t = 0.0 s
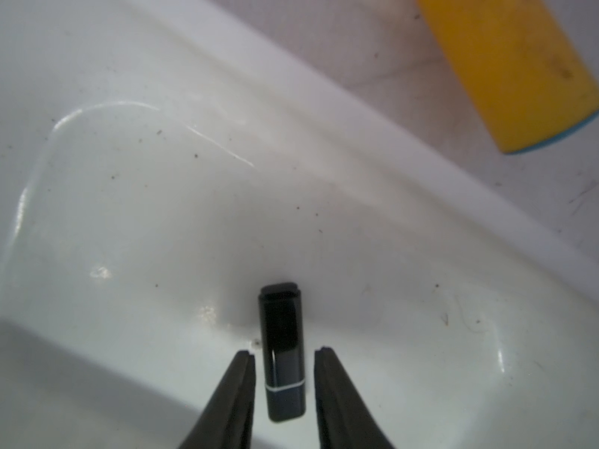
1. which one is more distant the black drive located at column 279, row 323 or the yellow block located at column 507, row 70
the black drive
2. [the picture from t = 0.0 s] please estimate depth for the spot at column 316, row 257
108 millimetres
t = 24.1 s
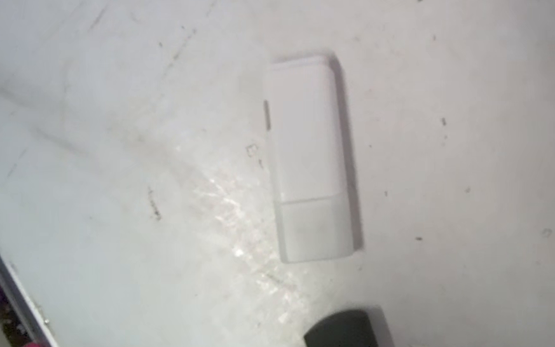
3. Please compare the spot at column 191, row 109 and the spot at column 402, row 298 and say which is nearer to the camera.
the spot at column 402, row 298
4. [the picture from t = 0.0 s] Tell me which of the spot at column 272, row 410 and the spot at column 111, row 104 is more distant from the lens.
the spot at column 272, row 410
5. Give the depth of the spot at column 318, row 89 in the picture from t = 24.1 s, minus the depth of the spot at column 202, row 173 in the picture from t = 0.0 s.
27 millimetres
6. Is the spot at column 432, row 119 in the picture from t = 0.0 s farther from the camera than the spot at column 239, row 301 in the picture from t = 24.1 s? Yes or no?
no
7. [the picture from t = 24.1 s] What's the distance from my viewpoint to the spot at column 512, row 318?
104 millimetres
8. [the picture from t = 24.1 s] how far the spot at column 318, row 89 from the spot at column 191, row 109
39 millimetres
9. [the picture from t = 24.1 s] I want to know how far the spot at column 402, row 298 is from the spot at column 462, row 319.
17 millimetres
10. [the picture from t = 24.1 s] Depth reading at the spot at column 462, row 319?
108 millimetres
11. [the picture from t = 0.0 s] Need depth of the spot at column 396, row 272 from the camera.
113 millimetres
